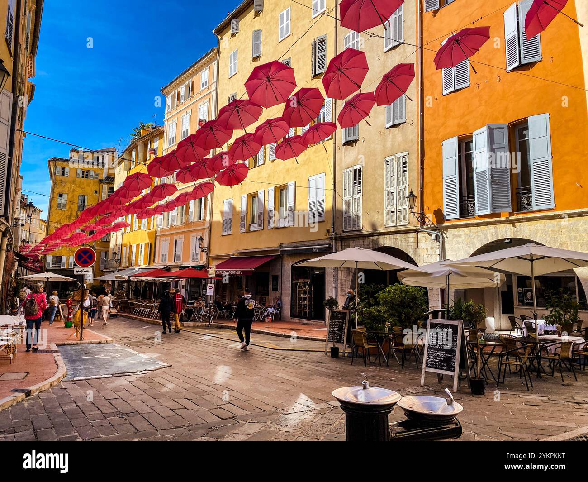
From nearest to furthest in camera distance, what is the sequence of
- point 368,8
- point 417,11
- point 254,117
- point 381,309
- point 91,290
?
1. point 368,8
2. point 254,117
3. point 381,309
4. point 417,11
5. point 91,290

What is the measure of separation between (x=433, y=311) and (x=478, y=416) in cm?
329

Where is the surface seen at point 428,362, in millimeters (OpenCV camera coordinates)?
(2288, 2069, 6855)

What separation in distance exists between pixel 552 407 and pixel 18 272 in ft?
149

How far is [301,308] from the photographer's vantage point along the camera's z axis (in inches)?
759

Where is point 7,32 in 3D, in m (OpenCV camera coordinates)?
(-8.59, -6.25, 12.11)

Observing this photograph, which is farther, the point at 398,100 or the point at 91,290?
the point at 91,290

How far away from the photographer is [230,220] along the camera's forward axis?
2505cm

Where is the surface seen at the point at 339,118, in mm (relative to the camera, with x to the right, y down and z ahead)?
(905, -2408, 7949)

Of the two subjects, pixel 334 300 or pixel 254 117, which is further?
pixel 334 300

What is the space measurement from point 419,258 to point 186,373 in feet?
29.9

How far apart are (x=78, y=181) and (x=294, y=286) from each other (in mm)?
46821

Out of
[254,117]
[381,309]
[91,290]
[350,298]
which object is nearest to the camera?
[254,117]

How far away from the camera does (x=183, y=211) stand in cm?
3077

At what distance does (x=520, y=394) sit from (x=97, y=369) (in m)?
7.76

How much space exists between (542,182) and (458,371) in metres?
7.28

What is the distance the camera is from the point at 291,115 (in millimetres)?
7656

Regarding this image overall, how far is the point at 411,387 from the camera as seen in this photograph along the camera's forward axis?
6.73 m

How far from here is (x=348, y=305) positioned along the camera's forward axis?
35.0 ft

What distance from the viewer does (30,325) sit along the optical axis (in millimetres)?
9812

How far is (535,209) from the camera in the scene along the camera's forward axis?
1108cm
